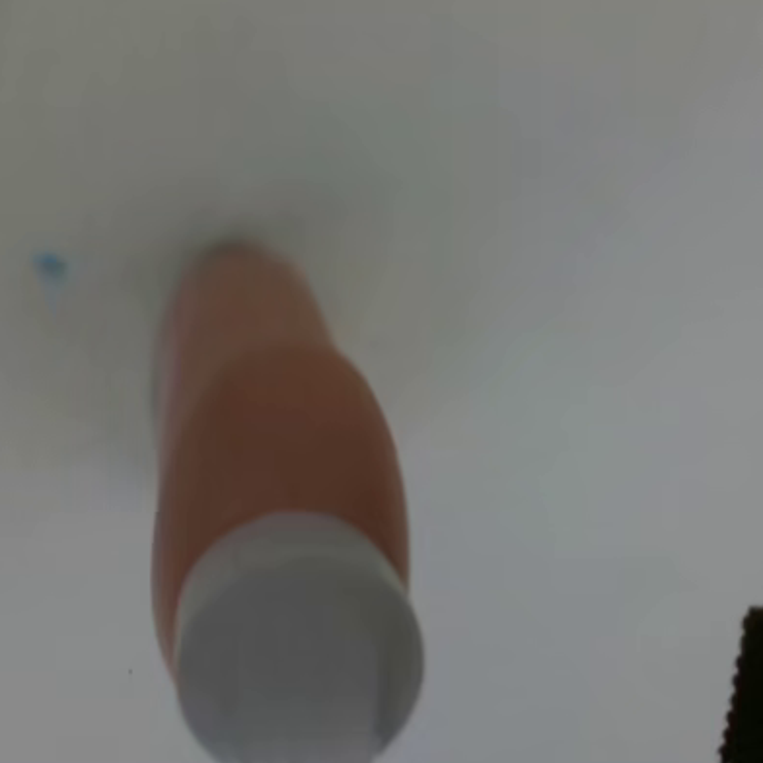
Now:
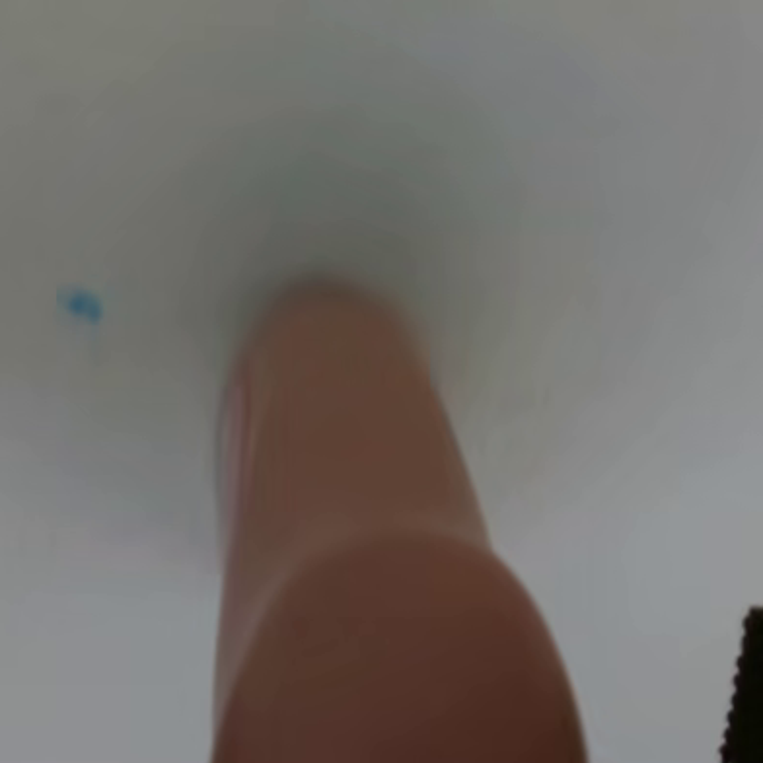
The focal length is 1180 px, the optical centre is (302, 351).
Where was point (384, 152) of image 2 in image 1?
[281, 154]
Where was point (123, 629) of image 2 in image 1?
[78, 533]
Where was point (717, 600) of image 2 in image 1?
[540, 507]
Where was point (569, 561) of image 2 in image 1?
[426, 476]
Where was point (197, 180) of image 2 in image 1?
[142, 172]
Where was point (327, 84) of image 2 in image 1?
[239, 103]
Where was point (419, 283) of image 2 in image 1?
[308, 254]
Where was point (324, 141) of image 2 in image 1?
[236, 145]
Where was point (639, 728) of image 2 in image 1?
[485, 615]
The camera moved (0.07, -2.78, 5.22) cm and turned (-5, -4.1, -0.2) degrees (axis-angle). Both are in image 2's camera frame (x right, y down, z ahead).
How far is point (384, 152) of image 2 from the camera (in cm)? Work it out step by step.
Match in image 1: (281, 154)
Lens distortion: small
With the camera's turn undone = (281, 154) rotated by (5, 4.1, 0.2) degrees = (367, 46)
Shift in y = 46 - 152 = -106 px
Pixels from centre = 46 - 351 = -305 px
Depth = (focal length × move down - pixels from centre × move ahead) / shift = (1180 × (-2.78) - (-305) × 5.22) / (-106) = (-3280.4 - (-1592.1)) / (-106) = -1688.3 / (-106) = 15.9 cm
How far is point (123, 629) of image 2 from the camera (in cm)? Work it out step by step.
Match in image 1: (78, 533)
Lens distortion: small
With the camera's turn undone = (78, 533) rotated by (5, 4.1, 0.2) degrees = (166, 427)
Shift in y = 427 - 629 = -202 px
Pixels from centre = 427 - 351 = 76 px
Depth = (focal length × move down - pixels from centre × move ahead) / shift = (1180 × (-2.78) - 76 × 5.22) / (-202) = (-3280.4 - 396.72) / (-202) = -3677.12 / (-202) = 18.2 cm
